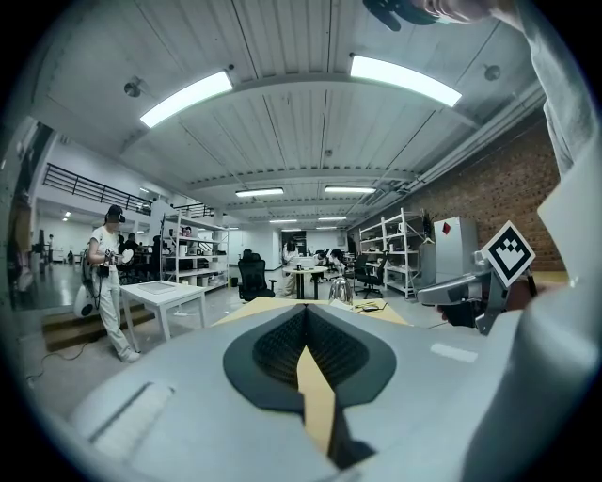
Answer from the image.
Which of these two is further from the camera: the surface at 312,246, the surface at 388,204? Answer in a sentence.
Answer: Out of the surface at 312,246 and the surface at 388,204, the one further from the camera is the surface at 312,246.
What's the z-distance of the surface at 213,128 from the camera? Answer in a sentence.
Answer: The camera depth at the surface at 213,128 is 1.55 m.
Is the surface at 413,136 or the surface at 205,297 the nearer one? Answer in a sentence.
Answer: Between the surface at 413,136 and the surface at 205,297, the one more in the foreground is the surface at 413,136.
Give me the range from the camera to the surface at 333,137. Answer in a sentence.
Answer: In camera coordinates, the surface at 333,137 has a depth of 1.95 m.
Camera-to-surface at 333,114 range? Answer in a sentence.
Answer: The surface at 333,114 is at a depth of 1.50 m.
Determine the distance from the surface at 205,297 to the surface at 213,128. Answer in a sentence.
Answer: The actual distance between the surface at 205,297 and the surface at 213,128 is close to 3.50 m.
